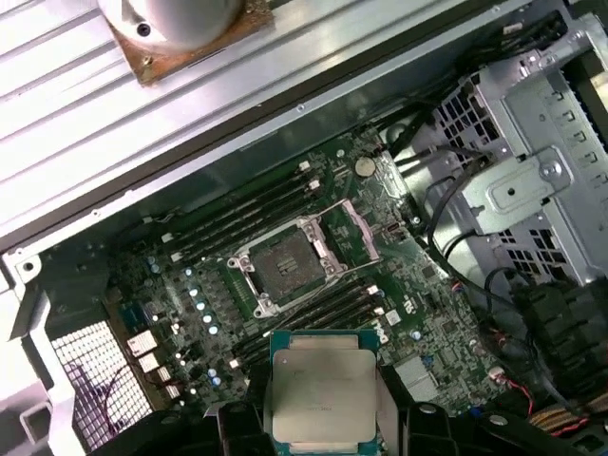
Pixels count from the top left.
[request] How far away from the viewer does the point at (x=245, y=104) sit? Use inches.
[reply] About 15.7 inches
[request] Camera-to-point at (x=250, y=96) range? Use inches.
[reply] About 15.7 inches
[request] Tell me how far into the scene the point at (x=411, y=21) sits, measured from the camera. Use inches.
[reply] About 15.9 inches
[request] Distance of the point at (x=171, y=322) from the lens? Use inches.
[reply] About 14.5 inches
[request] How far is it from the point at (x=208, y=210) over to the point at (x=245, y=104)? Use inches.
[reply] About 4.8 inches
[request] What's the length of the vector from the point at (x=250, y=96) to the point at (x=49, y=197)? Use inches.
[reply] About 9.2 inches
